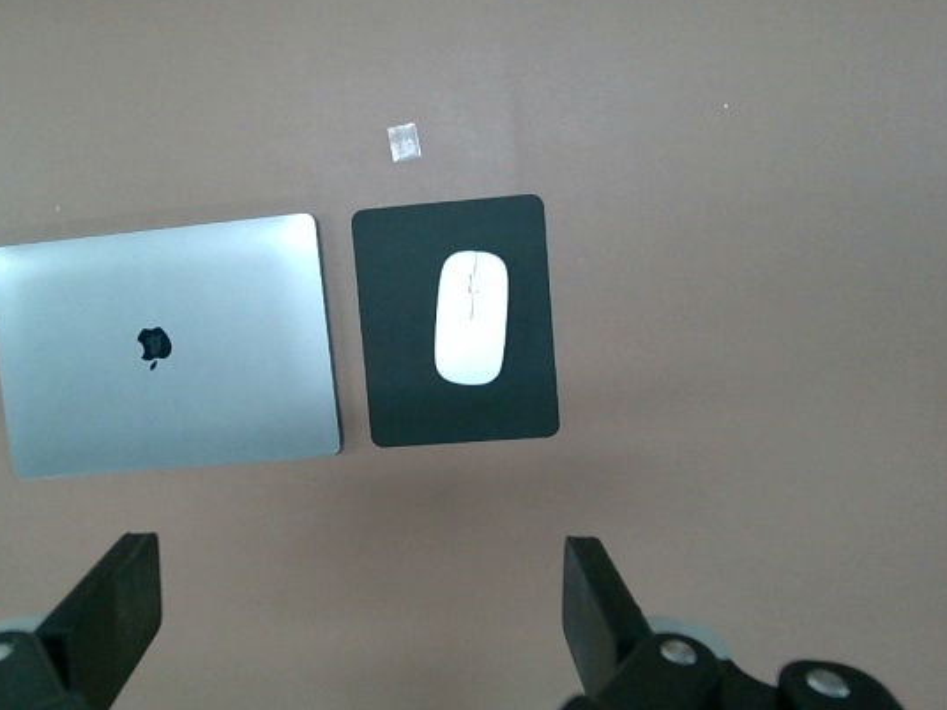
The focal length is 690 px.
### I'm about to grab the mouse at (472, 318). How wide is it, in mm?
It measures about 58 millimetres.

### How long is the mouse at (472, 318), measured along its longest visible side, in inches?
It measures roughly 4 inches.

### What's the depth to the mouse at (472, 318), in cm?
About 58 centimetres from the camera.

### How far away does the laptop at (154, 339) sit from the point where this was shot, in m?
I'd estimate 0.60 metres.

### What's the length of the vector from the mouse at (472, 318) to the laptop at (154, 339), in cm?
Straight line: 28 centimetres.

